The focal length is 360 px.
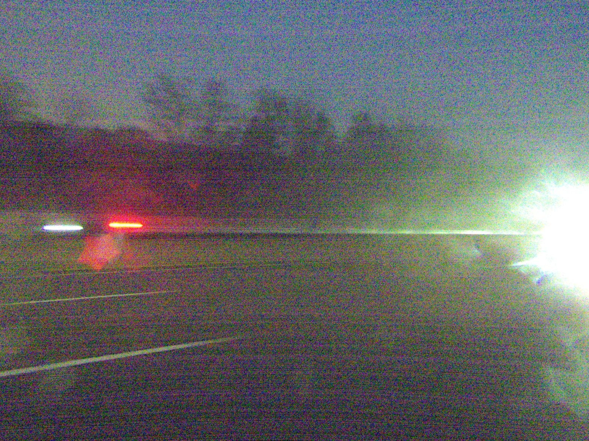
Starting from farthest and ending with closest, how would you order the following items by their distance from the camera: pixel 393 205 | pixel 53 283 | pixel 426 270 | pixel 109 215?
1. pixel 393 205
2. pixel 109 215
3. pixel 426 270
4. pixel 53 283

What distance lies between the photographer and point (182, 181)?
41.2m

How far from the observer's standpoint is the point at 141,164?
4291 cm

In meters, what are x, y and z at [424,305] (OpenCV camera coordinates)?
(2.43, 1.54, 6.90)

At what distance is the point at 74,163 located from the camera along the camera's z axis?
129 feet

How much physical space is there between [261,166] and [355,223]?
15026 millimetres

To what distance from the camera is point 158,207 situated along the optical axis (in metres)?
37.5

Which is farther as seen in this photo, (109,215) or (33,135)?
(33,135)

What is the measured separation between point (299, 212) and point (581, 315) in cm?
4236

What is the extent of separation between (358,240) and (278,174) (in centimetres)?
3846

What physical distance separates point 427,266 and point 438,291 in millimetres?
5228

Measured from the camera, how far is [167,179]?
40494mm

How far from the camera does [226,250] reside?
46.6 ft

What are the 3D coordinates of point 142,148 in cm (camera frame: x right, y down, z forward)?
(-1945, -888, 4546)

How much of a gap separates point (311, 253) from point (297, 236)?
39.1 inches

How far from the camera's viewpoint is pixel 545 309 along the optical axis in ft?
22.7

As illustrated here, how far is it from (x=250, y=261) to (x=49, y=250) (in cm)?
689

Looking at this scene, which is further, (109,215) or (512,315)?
(109,215)

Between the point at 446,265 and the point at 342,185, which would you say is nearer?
the point at 446,265

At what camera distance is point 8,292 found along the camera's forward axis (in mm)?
7337

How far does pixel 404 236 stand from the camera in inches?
786

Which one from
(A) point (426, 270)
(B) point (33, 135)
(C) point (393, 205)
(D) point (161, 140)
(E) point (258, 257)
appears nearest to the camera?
(A) point (426, 270)

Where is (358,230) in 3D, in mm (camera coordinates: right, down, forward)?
(3561, 566, 20486)
